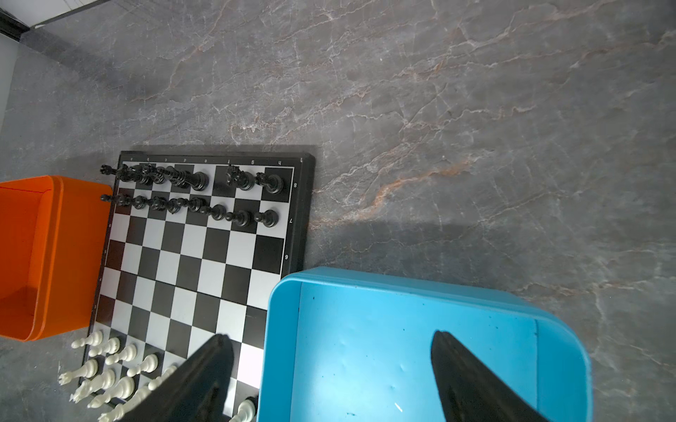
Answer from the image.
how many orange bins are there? there's one orange bin.
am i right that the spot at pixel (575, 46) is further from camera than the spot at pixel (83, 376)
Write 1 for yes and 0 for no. 0
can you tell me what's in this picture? it's a view from above of a chessboard with black and white pieces on a grey marbled surface, with an orange bin and a blue bin next to it and two dark gripper fingers at the bottom.
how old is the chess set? i can't tell its age from a photo.
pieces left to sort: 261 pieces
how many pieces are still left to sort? there are 261 pieces left to sort.
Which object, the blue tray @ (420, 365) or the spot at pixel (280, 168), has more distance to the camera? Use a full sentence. Between the blue tray @ (420, 365) and the spot at pixel (280, 168), the object deeper in the scene is the spot at pixel (280, 168).
